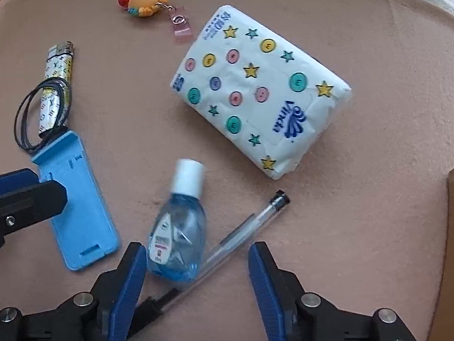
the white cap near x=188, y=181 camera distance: 12.4 cm.
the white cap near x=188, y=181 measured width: 1.4 cm.
